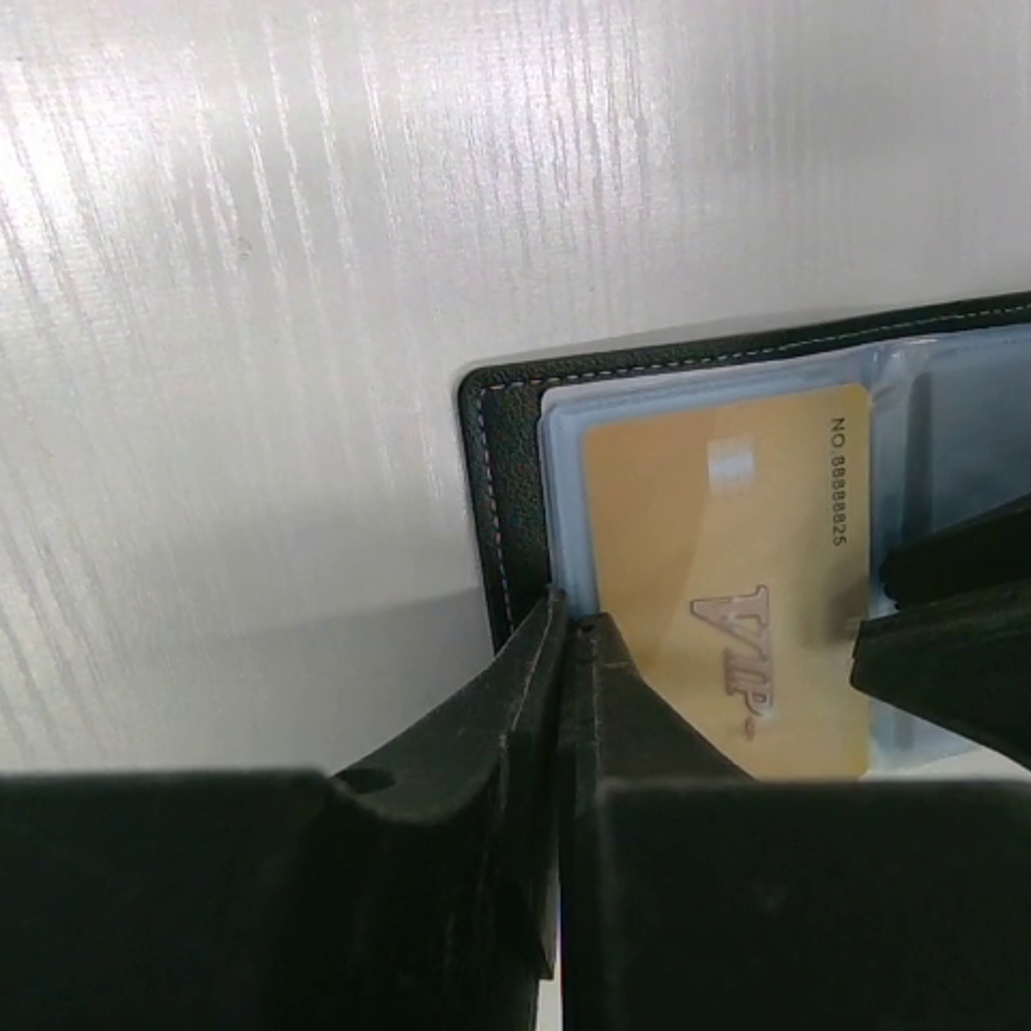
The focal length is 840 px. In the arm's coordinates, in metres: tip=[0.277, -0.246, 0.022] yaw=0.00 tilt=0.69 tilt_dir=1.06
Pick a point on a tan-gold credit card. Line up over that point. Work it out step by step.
Tan-gold credit card: pixel (729, 510)
Going straight down, the gripper lands at: (559, 617)
Gap right in the image ~ 0.029 m
Gap up in the image ~ 0.020 m
Image right, in the arm's axes = (cos(yaw), sin(yaw)) = (cos(0.00), sin(0.00)) = (1.000, 0.000)
Image up, in the arm's axes = (-sin(yaw), cos(yaw)) = (0.000, 1.000)
Move = gap right * image right + gap up * image up = 0.029 * (1.000, 0.000) + 0.020 * (0.000, 1.000) = (0.029, 0.020) m
Target = tip + move = (0.277, -0.246) + (0.029, 0.020) = (0.306, -0.226) m
Length of the move = sqrt(0.029**2 + 0.020**2) = 0.035 m
Lined up already (within 0.02 m)? 0.035 >= 0.02, so no
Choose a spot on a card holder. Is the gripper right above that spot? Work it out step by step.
Card holder: pixel (501, 396)
Going straight down, the gripper lands at: (559, 617)
Gap right in the image ~ -0.010 m
Gap up in the image ~ 0.042 m
Image right, in the arm's axes = (cos(yaw), sin(yaw)) = (cos(0.00), sin(0.00)) = (1.000, 0.000)
Image up, in the arm's axes = (-sin(yaw), cos(yaw)) = (0.000, 1.000)
Move = gap right * image right + gap up * image up = -0.010 * (1.000, 0.000) + 0.042 * (0.000, 1.000) = (-0.010, 0.042) m
Target = tip + move = (0.277, -0.246) + (-0.010, 0.042) = (0.267, -0.204) m
Length of the move = sqrt((-0.010)**2 + 0.042**2) = 0.043 m
Lined up (within 0.02 m)? 0.043 >= 0.02, so no
